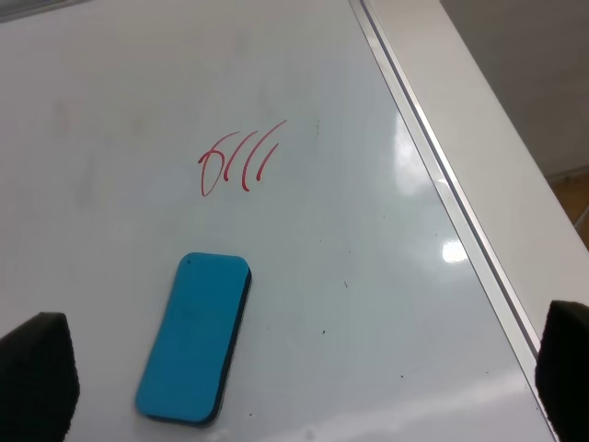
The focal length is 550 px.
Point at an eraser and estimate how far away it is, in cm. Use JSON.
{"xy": [195, 336], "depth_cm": 37.5}
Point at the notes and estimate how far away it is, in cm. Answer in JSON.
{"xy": [240, 161], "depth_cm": 48.0}
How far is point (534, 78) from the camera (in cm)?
89.8
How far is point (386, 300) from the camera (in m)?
0.381
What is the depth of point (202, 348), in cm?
36.9
